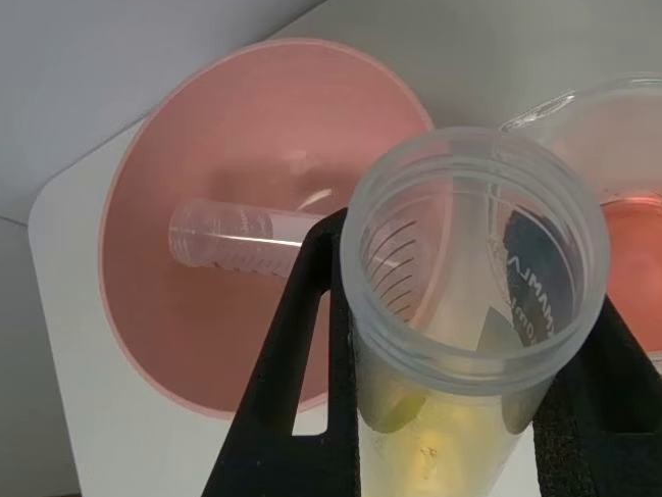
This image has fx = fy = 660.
Looking at this photo, what's the depth of the yellow test tube near [449, 381]? Roughly is fine.
Approximately 85 mm
How much farther off is pixel [13, 351] than pixel [154, 436]? Roughly is fine.
Approximately 208 mm
nearer the camera? pixel [13, 436] or pixel [61, 98]
Pixel [61, 98]
Not the pixel distance, the real one: how far is pixel [181, 39] from pixel [13, 351]? Roughly is fine.
Approximately 329 mm
Is pixel [186, 391] more in the foreground than pixel [460, 142]? (Y/N)
N
Is pixel [181, 39] more distant from the camera than 810 mm? (Y/N)
N
Please compute the straight-line distance between the yellow test tube near [449, 381] and pixel [61, 98]. Roughly is fine.
Approximately 326 mm
